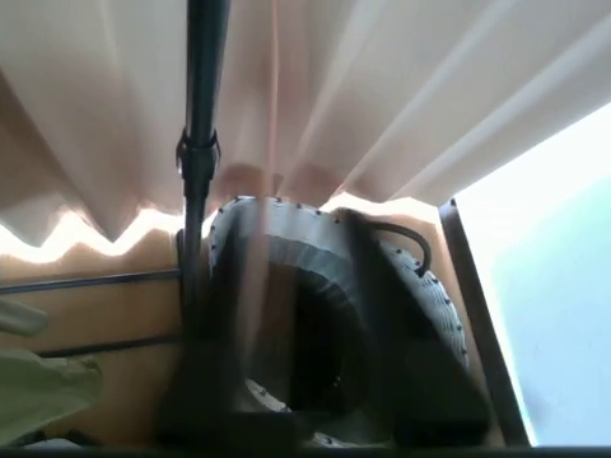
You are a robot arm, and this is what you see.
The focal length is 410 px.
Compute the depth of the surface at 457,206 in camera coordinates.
Roughly 1.255 m
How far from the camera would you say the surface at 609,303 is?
Roughly 0.883 m
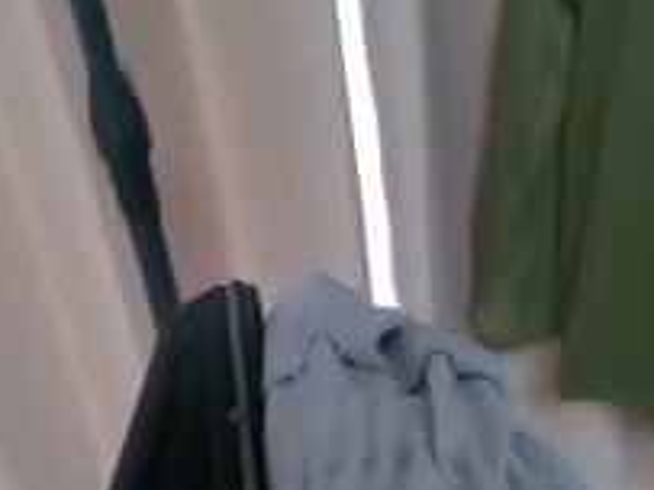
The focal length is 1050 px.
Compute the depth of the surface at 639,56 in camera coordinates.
Roughly 0.725 m
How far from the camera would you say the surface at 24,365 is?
Roughly 0.998 m
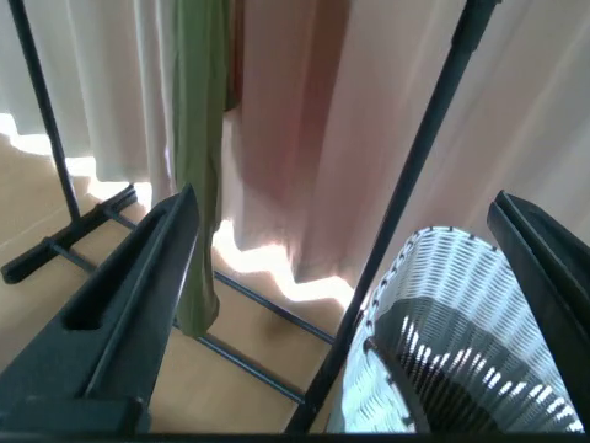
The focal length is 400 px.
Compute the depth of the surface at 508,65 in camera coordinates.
Roughly 0.562 m
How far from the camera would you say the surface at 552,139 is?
Roughly 0.602 m
